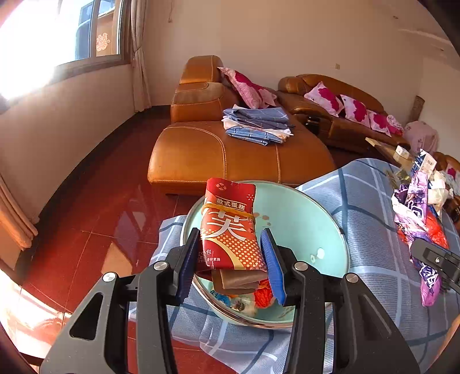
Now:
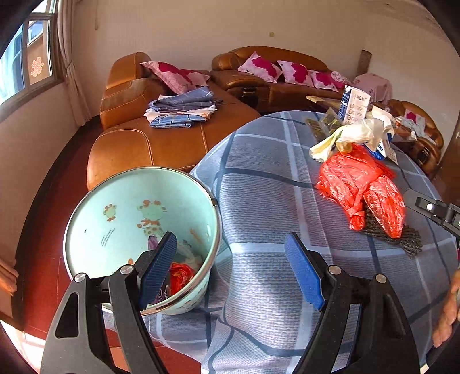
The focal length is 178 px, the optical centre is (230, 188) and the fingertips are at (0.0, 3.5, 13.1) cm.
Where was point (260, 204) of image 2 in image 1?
[374, 239]
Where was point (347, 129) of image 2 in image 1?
[428, 193]
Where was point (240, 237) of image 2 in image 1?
[367, 261]
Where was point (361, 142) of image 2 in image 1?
[431, 204]
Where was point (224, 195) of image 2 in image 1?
[352, 227]
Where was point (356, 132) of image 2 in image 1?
[433, 197]
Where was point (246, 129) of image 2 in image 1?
[350, 170]
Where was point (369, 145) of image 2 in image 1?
[435, 207]
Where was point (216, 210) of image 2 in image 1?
[343, 238]
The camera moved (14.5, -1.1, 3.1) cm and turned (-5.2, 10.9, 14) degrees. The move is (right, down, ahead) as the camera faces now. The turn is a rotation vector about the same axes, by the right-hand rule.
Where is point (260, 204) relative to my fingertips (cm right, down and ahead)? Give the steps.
Match in image 1: (374, 239)
Lens distortion: too large to triangulate
Depth ≈ 19.5 cm
Right of the camera = (x − centre x) × depth / focal length = (260 − 230) × 19.5 / 178 = 3.3 cm
Down from the camera = (y − centre y) × depth / focal length = (204 − 188) × 19.5 / 178 = 1.8 cm
From the fingertips = (right, down, depth) − fingertips = (3.3, 1.8, 19.5) − (0.0, 3.5, 13.1) = (3.3, -1.7, 6.4) cm
If I closed now, would that point be between the fingertips? no
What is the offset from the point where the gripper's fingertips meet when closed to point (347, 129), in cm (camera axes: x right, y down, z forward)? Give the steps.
Match in image 1: (428, 193)
Lens distortion: too large to triangulate
Depth ≈ 19.3 cm
Right of the camera ≈ 15.8 cm
Down from the camera ≈ -8.1 cm
From the fingertips = (right, down, depth) − fingertips = (15.8, -8.1, 19.3) − (0.0, 3.5, 13.1) = (15.8, -11.6, 6.2) cm
If I closed now, would that point be between the fingertips? no
